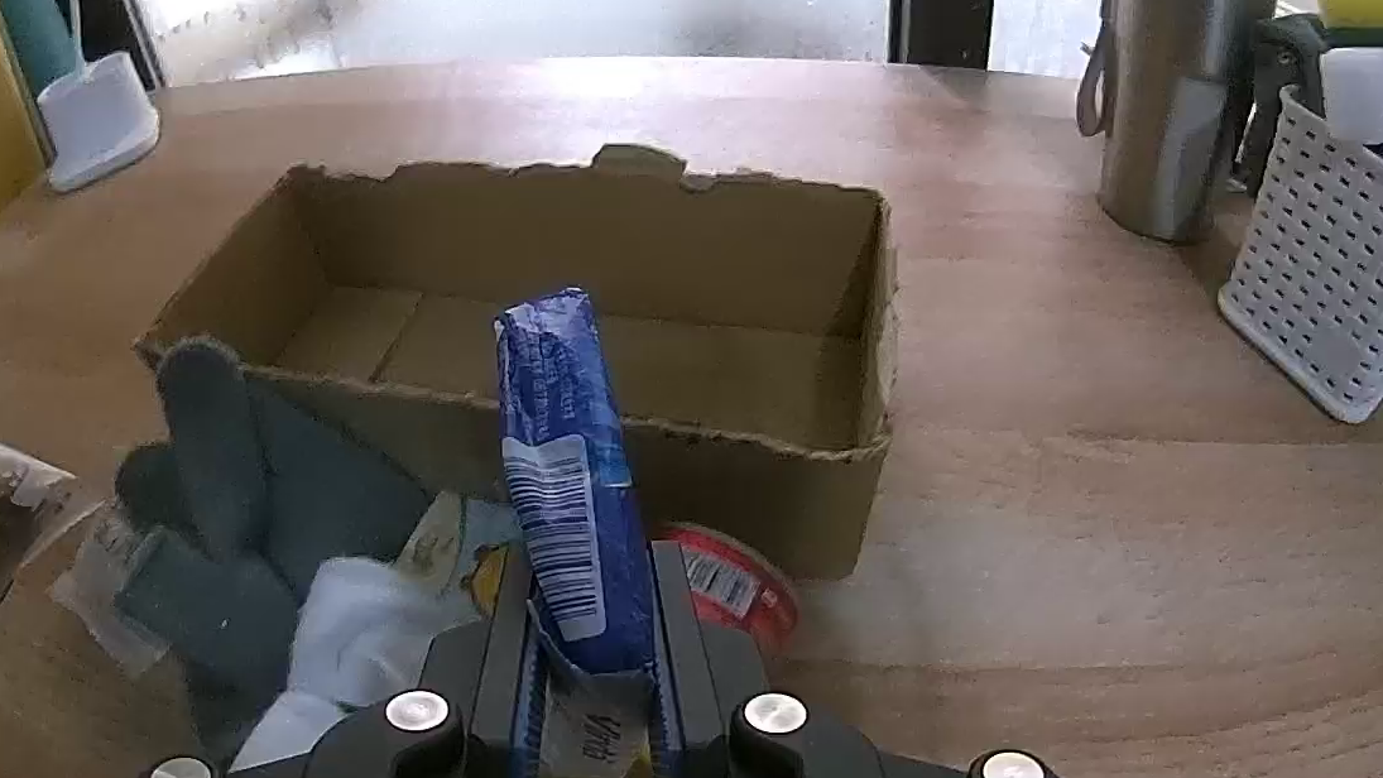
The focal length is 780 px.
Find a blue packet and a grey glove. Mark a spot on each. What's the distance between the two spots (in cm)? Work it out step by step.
Blue packet: pixel (570, 467), depth ≈ 11.2 cm
Grey glove: pixel (221, 531), depth ≈ 21.1 cm
Gap across the image ≈ 11.3 cm
Depth gap = 21.1 - 11.2 = 9.9 cm
Distance = sqrt(gap across the image^2 + depth gap^2) = sqrt(11.3^2 + 9.9^2) = 15.0 cm
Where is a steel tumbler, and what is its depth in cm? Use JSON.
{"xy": [1180, 73], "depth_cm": 27.0}
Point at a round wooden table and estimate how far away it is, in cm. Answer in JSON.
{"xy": [1105, 541], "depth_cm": 22.1}
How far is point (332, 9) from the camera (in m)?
0.65
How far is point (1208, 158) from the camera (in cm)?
28.5
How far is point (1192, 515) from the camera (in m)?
0.22
